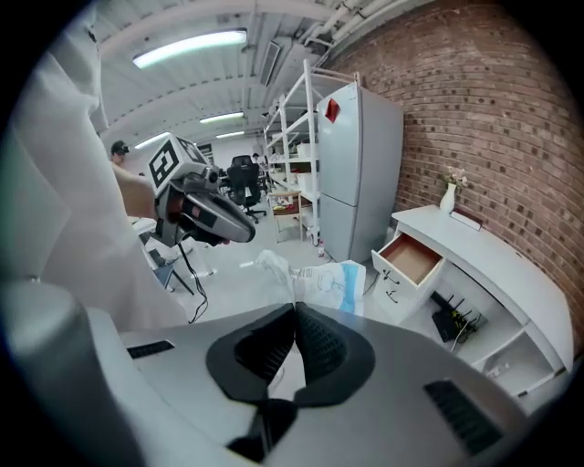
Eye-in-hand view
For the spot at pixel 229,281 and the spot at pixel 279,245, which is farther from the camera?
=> The spot at pixel 279,245
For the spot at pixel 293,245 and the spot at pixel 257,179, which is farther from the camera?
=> The spot at pixel 257,179
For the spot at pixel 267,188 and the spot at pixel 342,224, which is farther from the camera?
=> The spot at pixel 267,188
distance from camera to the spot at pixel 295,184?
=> 2.50 m
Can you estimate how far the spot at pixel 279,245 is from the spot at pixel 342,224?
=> 1.05 m
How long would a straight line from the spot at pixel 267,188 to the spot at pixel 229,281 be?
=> 3.75 m
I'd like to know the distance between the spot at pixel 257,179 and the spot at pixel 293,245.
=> 1.50 m
